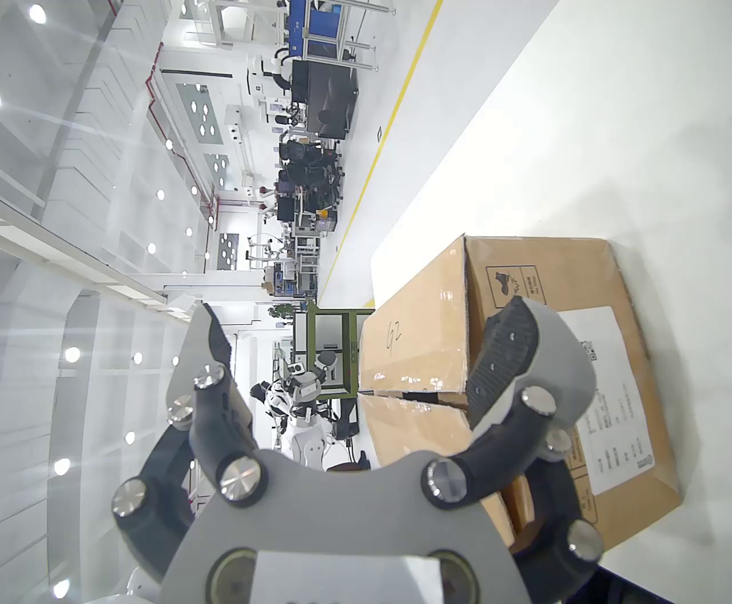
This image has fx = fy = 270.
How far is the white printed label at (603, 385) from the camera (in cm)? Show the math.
Physical span: about 13.7 cm
Opposite edges: (587, 308), (624, 482)
Apparent span = sqrt((624 - 587)^2 + (482 - 308)^2) = 178 px
Depth = focal length * physical span / apparent span = 270 * 13.7 / 178 = 20.8 cm
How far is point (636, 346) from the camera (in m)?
0.22
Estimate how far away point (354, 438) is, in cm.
361.0
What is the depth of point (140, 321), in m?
5.05
